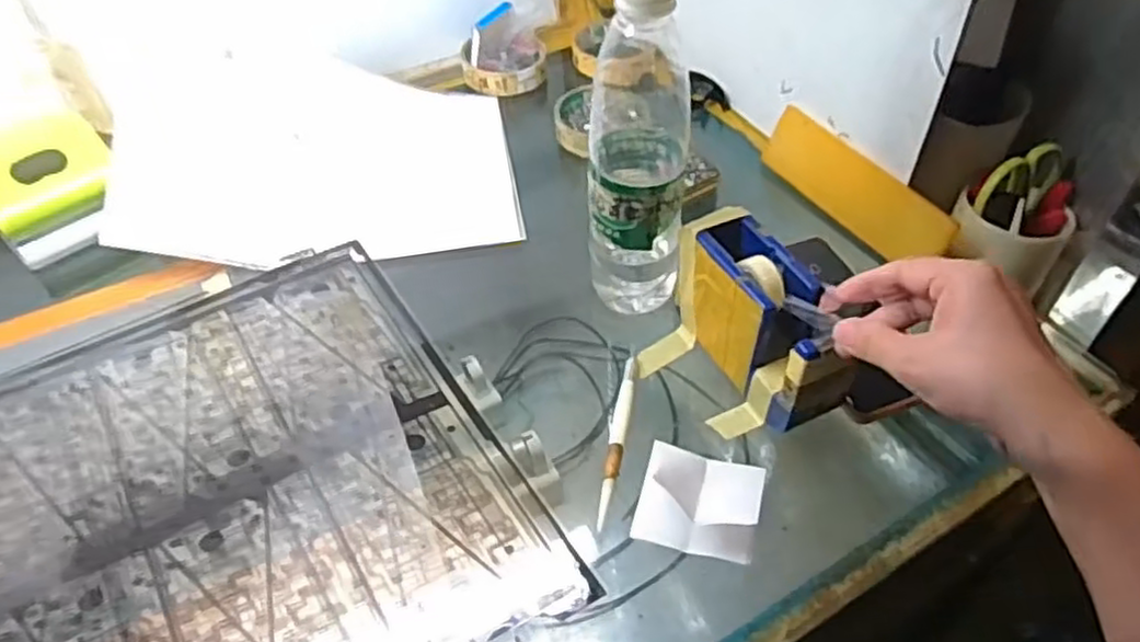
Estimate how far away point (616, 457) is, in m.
0.484
